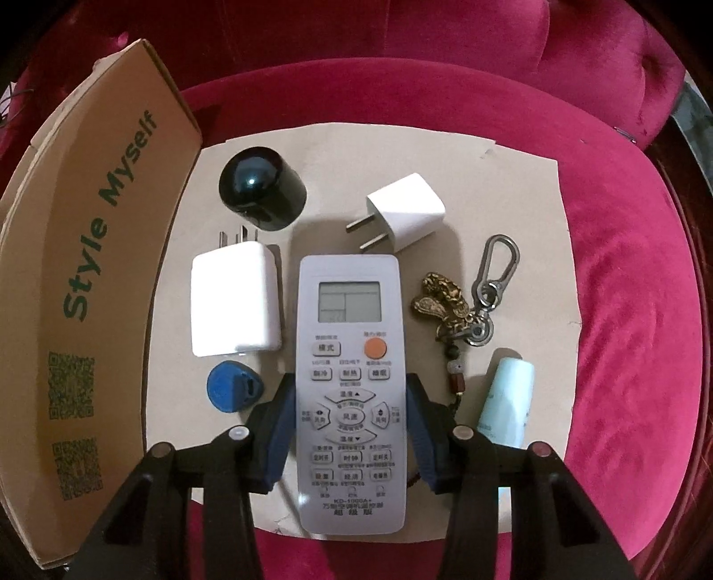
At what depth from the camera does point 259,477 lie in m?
0.063

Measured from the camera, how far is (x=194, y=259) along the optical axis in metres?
0.121

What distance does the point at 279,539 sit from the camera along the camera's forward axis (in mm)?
110

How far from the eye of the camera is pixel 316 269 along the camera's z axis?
0.126 meters

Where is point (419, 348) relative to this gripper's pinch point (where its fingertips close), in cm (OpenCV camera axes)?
(3.2, -1.7, 0.1)

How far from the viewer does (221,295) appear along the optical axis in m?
0.115

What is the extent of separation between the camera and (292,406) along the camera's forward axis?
105 mm

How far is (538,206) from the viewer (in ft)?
0.451

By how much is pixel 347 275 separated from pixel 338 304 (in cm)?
1.5

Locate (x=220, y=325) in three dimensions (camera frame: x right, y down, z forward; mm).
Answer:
(-59, 8, 113)

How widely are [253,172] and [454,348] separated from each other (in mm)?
127

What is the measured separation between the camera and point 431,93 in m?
0.171

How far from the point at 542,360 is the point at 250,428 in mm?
145

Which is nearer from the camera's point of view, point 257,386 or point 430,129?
point 257,386

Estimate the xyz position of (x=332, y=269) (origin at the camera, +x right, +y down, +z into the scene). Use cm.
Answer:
(-0.9, -1.8, 12.6)

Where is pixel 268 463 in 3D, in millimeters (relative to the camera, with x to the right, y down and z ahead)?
(-25, 46, 70)

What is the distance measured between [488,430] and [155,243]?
0.709 feet

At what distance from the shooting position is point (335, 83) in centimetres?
18.1

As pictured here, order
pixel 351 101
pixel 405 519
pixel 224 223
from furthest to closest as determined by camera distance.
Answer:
pixel 351 101 > pixel 224 223 > pixel 405 519

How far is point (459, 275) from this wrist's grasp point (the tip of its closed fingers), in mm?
77

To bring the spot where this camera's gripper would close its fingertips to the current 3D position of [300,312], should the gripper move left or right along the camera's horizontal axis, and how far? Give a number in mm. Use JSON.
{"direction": "left", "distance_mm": 24}

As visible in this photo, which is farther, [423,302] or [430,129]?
[430,129]

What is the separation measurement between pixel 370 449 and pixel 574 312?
141 millimetres

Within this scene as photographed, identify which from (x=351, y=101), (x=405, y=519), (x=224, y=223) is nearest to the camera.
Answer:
(x=405, y=519)

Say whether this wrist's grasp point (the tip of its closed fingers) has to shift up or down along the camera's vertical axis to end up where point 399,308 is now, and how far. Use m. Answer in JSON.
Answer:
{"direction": "up", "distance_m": 0.036}

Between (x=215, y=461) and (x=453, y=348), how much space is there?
4.38 inches
